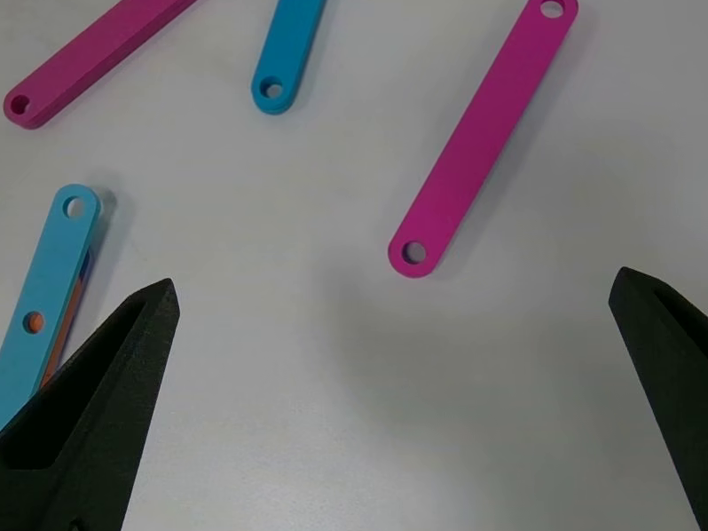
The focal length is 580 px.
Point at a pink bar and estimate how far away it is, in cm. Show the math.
Position in the image: (521, 65)
Edge pixels: (461, 118), (506, 144)
Span in pixels = √((506 - 461)² + (144 - 118)²) = 52 px
Actual span ≈ 2.0 cm
Distance from the camera = focal length × actual span / span in pixels = 580 × 2.0 / 52 = 22.3 cm
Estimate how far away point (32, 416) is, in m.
0.085
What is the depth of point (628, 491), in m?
0.211
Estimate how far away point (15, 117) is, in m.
0.249
